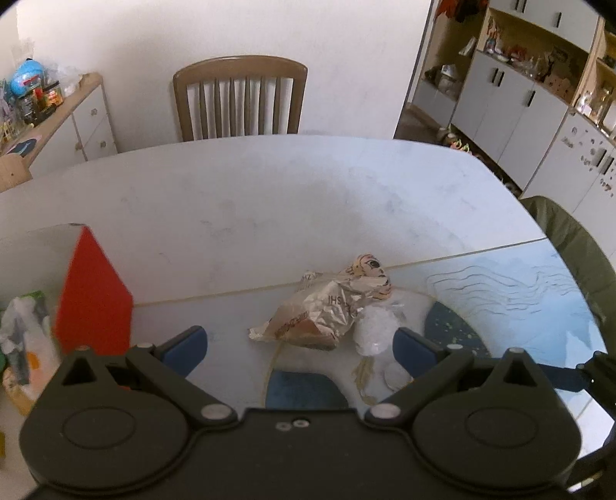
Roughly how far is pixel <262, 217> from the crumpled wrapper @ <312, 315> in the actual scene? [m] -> Best guess: 0.170 m.
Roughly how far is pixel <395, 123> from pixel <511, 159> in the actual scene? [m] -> Best guess: 1.172 m.
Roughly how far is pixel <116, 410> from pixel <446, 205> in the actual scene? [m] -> Best guess: 0.456 m.
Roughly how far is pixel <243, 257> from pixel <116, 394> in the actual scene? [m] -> Best guess: 0.247 m.
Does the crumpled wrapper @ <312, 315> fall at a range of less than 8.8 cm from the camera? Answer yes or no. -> No
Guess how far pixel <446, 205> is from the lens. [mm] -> The camera is 400 mm from pixel <446, 205>.
